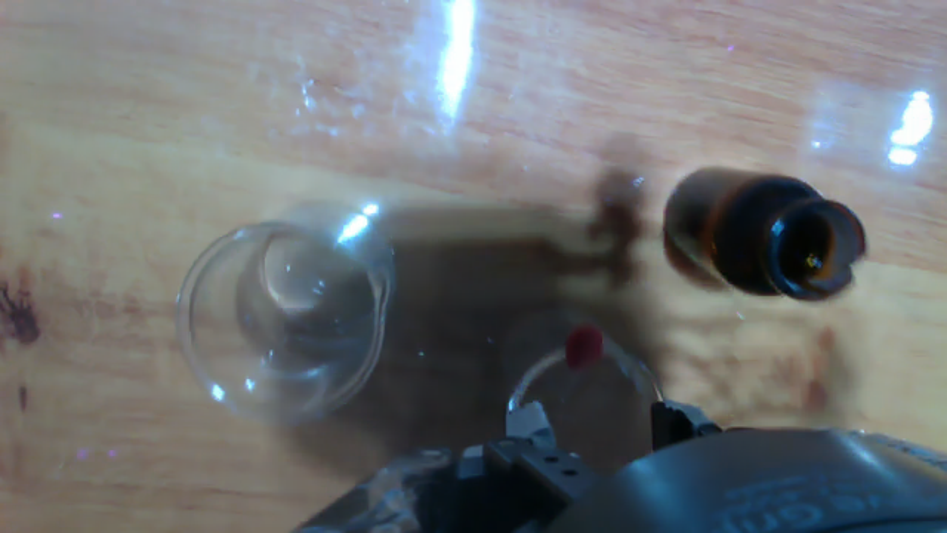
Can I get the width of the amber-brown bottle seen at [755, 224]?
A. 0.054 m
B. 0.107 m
A
